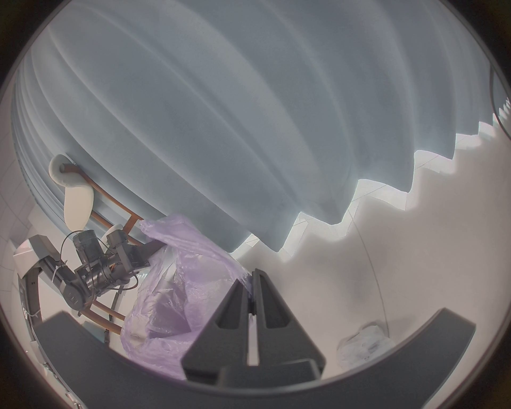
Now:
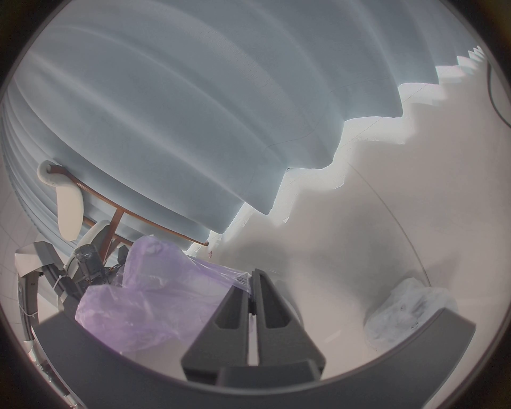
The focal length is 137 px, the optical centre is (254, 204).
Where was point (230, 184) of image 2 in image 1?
[252, 226]
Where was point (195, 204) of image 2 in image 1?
[211, 227]
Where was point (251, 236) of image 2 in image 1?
[258, 262]
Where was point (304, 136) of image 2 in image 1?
[323, 201]
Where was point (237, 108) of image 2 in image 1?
[269, 160]
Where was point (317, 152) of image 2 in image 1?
[329, 213]
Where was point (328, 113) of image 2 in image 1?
[347, 179]
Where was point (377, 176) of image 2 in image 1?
[372, 240]
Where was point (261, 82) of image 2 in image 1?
[301, 155]
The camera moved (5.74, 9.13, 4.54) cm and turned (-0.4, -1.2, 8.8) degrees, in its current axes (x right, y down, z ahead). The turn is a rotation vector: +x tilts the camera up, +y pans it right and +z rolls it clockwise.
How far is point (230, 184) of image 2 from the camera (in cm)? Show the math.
In image 1: (252, 226)
Lens distortion: small
With the camera's turn undone = (252, 226) rotated by (0.4, 1.2, -8.8) degrees = (258, 225)
Parallax in y = 225 - 184 = 41 px
Pixels from centre = 225 - 204 = 21 px
Depth = (focal length * move down - pixels from centre * move ahead) / parallax = (137 * 9.13 - 21 * 4.54) / 41 = (1250.81 - 95.34) / 41 = 1155.47 / 41 = 28.2 cm
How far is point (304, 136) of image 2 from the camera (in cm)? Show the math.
In image 1: (323, 201)
Lens distortion: too large to triangulate
Depth: about 22.5 cm
